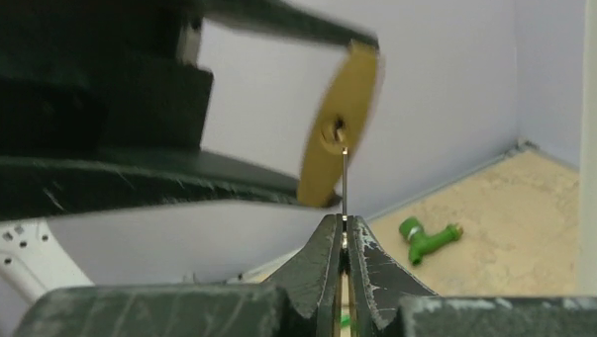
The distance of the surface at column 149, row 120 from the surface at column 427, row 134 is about 73.2cm.
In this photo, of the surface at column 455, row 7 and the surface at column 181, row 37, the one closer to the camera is the surface at column 181, row 37.
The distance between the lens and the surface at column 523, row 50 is 80.3cm.
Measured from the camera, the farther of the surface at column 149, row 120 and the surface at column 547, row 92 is the surface at column 547, row 92.
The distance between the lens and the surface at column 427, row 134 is 83.9cm.
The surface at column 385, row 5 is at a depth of 71.4cm.
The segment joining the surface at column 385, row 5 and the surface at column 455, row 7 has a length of 14.5cm.
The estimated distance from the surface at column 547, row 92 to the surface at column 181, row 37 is 80.8cm.
